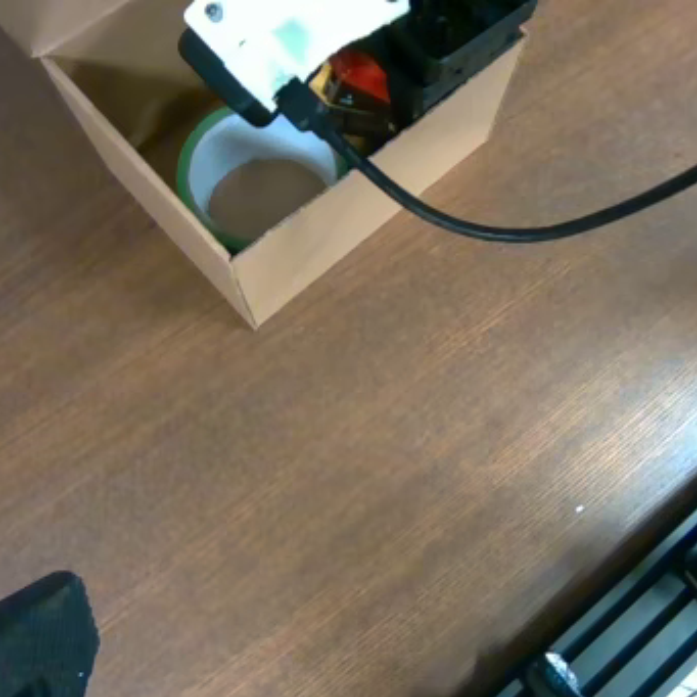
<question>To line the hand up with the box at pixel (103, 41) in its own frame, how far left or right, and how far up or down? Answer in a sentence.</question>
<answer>The gripper should go 15.8 cm to the left and 7.4 cm up.</answer>
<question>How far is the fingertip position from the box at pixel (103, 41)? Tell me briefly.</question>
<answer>Distance from the fingertips to the box: 34.0 cm.</answer>
